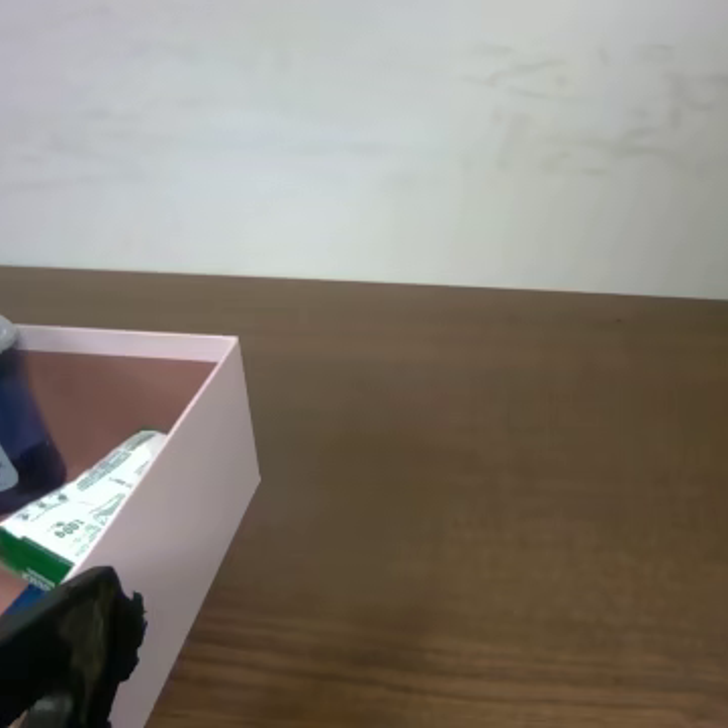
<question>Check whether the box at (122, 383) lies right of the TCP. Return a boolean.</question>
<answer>false</answer>
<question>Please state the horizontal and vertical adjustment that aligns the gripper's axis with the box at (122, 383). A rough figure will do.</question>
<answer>17 centimetres to the left and 8 centimetres down</answer>
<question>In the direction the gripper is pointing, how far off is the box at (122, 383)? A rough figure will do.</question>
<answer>about 23 centimetres</answer>
